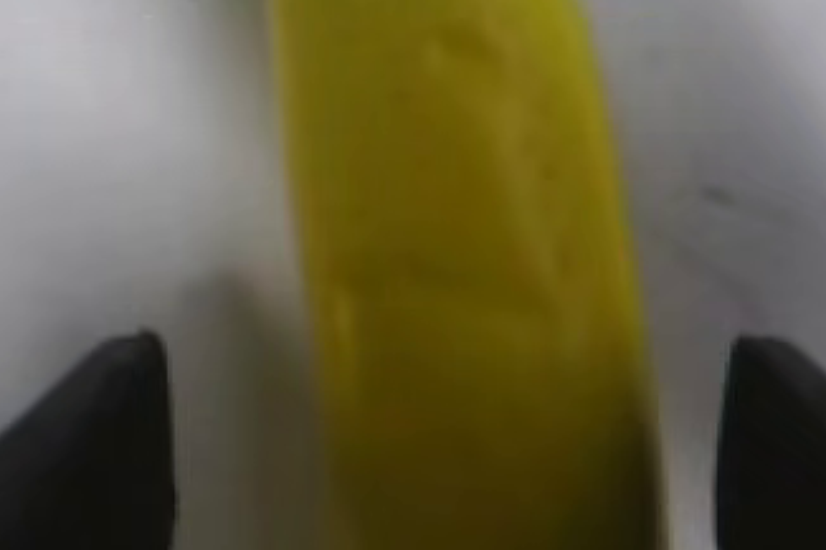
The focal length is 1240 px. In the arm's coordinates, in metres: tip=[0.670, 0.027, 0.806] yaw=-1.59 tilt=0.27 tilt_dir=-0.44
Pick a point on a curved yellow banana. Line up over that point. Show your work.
Curved yellow banana: at (467, 267)
Going straight down, the gripper lands at: (445, 459)
Offset right in the picture ~ 0.000 m
Offset up in the picture ~ 0.021 m
Picture right, in the arm's axes = (cos(yaw), sin(yaw)) = (cos(-1.59), sin(-1.59)) = (-0.019, -1.000)
Picture up, in the arm's axes = (-sin(yaw), cos(yaw)) = (1.000, -0.019)
Move = offset right * picture right + offset up * picture up = 0.000 * (-0.019, -1.000) + 0.021 * (1.000, -0.019) = (0.021, 0.000) m
New position = tip + move = (0.670, 0.027) + (0.021, 0.000) = (0.691, 0.027) m
Distance to move = sqrt(0.021**2 + 0.000**2) = 0.021 m
Already lined up (within 0.02 m)? 0.021 >= 0.02, so no
